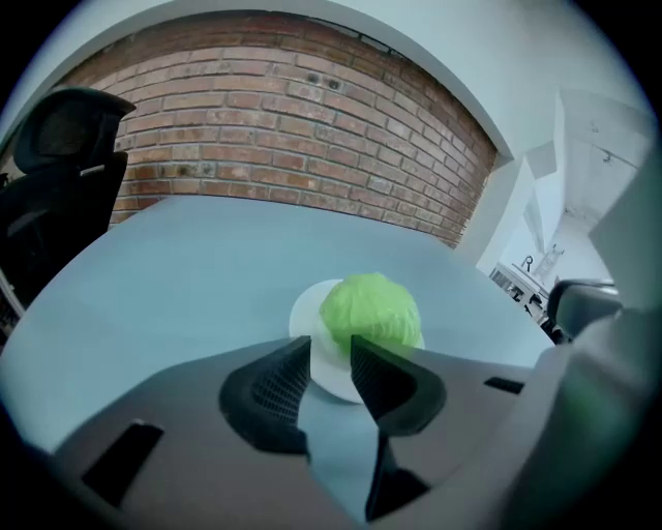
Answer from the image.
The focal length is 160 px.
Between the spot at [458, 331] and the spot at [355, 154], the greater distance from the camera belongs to the spot at [355, 154].
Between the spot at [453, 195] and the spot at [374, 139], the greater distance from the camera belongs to the spot at [453, 195].
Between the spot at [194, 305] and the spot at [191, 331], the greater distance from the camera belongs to the spot at [194, 305].
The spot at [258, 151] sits 16 inches from the camera.
